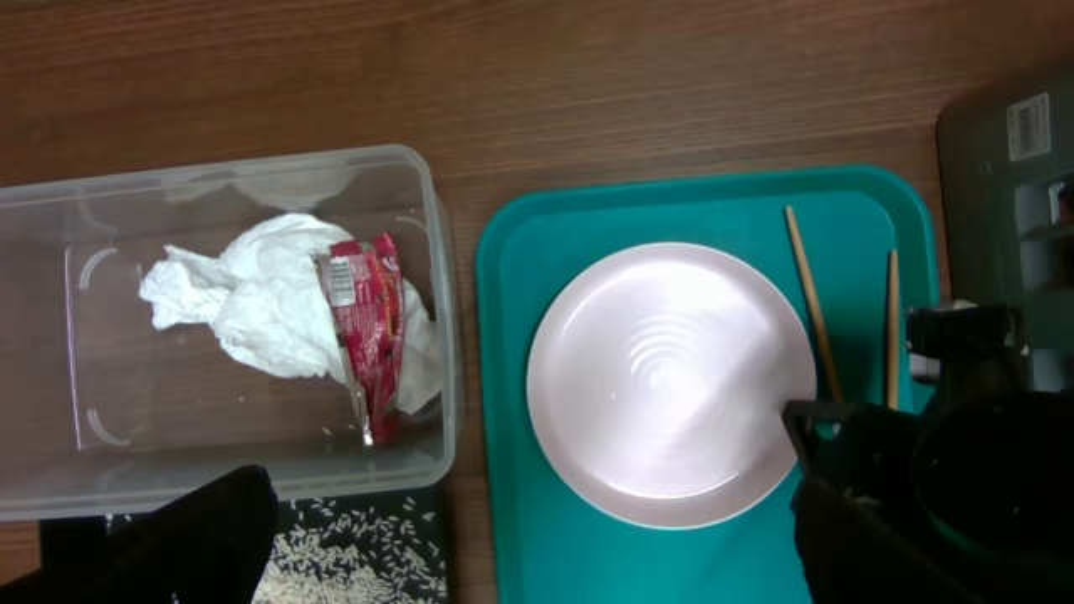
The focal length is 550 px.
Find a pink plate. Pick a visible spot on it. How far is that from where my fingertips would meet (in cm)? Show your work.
Where the fingertips would meet: at (532, 496), depth ≈ 9.5 cm
Pink plate: at (673, 353), depth ≈ 37.5 cm
Forward = object depth − fingertip depth = 37.5 − 9.5 = 28.0 cm
Right of the fingertips ≈ 9.4 cm
Down from the fingertips ≈ 0.0 cm
Straight-line distance = √(forward² + right² + down²) = √(28.0² + 9.4² + 0.0²) = 29.5 cm
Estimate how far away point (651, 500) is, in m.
0.374
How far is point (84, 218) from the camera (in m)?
0.348
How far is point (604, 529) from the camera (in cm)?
37.7
